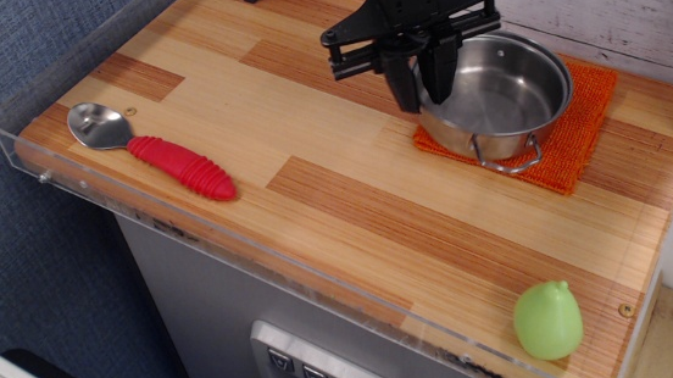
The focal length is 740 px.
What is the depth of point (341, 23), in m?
0.41
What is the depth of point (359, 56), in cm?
41.4
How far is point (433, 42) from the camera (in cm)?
42.0
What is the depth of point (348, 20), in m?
0.41
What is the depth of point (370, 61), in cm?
41.5
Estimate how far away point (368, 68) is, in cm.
41.9
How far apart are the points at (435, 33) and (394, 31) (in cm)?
3.0
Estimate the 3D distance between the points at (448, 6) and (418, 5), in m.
0.02
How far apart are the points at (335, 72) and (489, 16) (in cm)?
9.3
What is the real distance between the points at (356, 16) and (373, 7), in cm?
1.1
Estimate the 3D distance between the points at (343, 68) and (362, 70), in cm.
1.2
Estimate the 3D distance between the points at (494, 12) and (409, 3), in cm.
6.0
